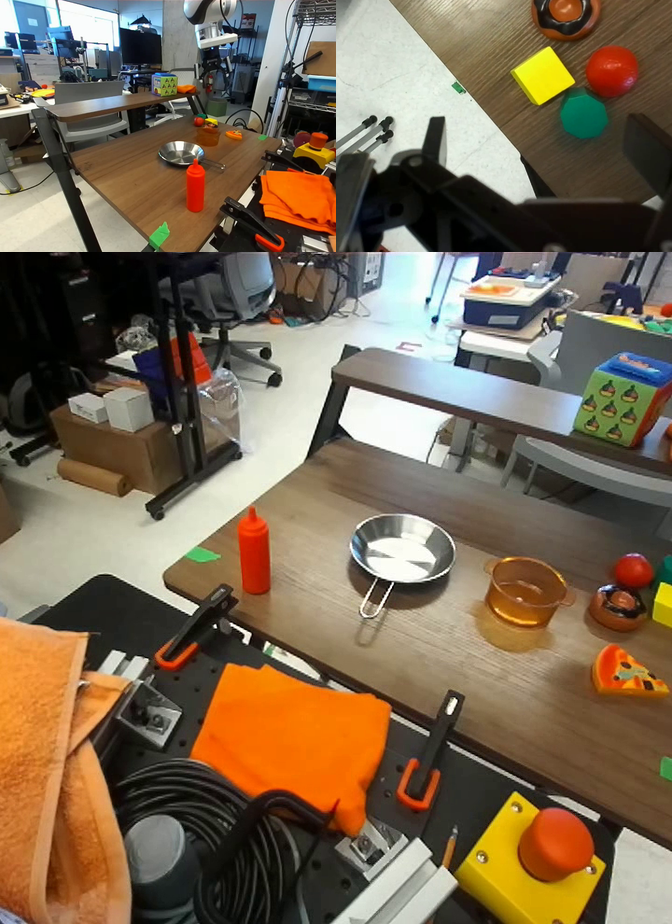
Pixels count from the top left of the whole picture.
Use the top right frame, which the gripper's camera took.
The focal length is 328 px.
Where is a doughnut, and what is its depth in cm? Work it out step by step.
Location: (565, 6)
Edge pixels: (532, 1), (600, 11)
Size in pixels = √((600 - 532)² + (11 - 1)²) = 69 px
Physical size ≈ 5.8 cm
Distance from the camera = focal length · physical size / size in pixels = 328 · 5.8 / 69 = 27.6 cm
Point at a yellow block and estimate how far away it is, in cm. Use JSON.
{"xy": [543, 77], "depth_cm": 29.7}
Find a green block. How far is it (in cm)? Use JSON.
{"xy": [584, 115], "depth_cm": 28.3}
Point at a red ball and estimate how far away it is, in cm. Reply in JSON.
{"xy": [613, 71], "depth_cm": 27.4}
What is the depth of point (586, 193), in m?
0.339
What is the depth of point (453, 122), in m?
1.126
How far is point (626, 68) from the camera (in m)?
0.270
